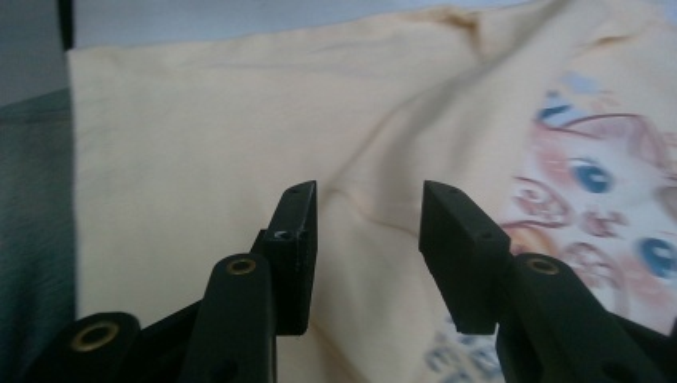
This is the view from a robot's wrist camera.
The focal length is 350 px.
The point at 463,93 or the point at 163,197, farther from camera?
The point at 463,93.
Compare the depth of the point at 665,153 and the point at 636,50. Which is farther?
The point at 636,50.
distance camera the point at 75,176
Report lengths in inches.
6.2 in.
